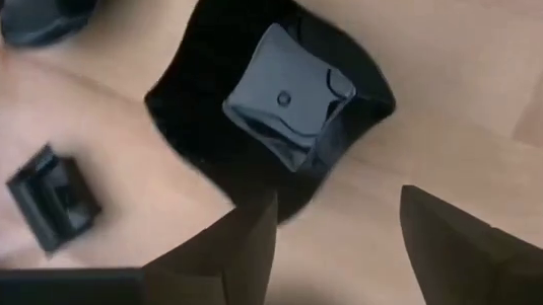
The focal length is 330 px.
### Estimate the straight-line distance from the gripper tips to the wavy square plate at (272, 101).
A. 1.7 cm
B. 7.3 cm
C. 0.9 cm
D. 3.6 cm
B

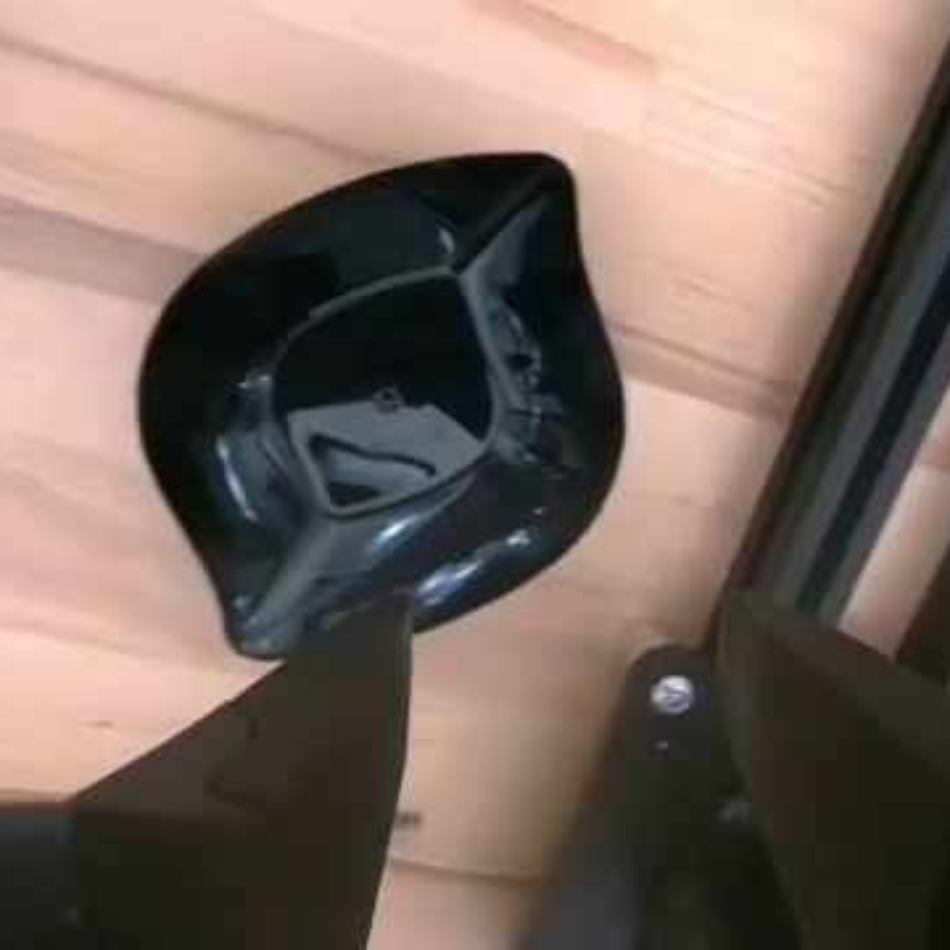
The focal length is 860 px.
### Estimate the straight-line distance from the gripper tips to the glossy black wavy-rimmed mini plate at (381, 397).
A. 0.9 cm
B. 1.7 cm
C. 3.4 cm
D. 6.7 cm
D

